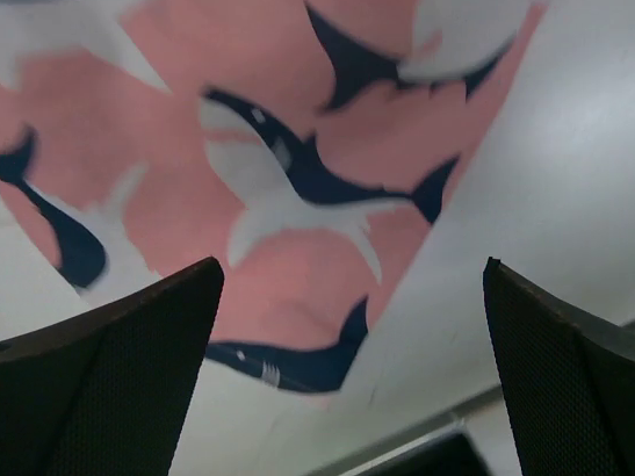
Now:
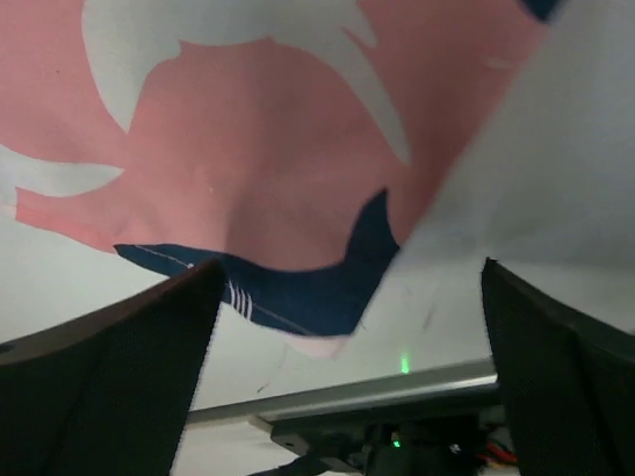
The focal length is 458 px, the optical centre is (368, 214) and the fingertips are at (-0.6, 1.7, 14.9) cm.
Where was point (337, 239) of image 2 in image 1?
[334, 328]
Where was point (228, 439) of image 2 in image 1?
out of view
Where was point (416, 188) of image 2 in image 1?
[381, 295]
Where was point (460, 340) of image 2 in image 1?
[389, 414]
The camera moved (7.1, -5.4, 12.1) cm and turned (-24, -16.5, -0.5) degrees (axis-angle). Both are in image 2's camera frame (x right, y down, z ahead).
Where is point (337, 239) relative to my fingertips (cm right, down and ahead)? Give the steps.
Same point in image 1: (334, 328)
Lens distortion: small
Without the rotation = (334, 328) rotated by (24, 16.5, 0.5) degrees = (469, 132)
Shift in x = 469 - 337 = 132 px
Pixels from centre = 469 - 368 = 101 px
Depth = (focal length * move right - pixels from centre * move ahead) / shift = (458 * 7.1 - 101 * 12.1) / 132 = (3251.8 - 1222.1) / 132 = 2029.7 / 132 = 15.4 cm
Right of the camera = (x - centre x) * depth / focal length = (337 - 368) * 15.4 / 458 = -1.0 cm
Down from the camera = (y - centre y) * depth / focal length = (239 - 214) * 15.4 / 458 = 0.8 cm
Offset = (right, down, depth) - fingertips = (-1.0, 0.8, 15.4) - (-0.6, 1.7, 14.9) = (-0.4, -0.9, 0.5) cm
Between the fingers? maybe
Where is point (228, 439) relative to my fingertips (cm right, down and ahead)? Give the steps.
Same point in image 1: out of view, so can't triangulate
Depth by eye: about 32.4 cm
Right of the camera: about -10.0 cm
Down from the camera: about 16.1 cm
Offset = (right, down, depth) - fingertips = (-10.0, 16.1, 32.4) - (-0.6, 1.7, 14.9) = (-9.4, 14.4, 17.5) cm
Between the fingers? no
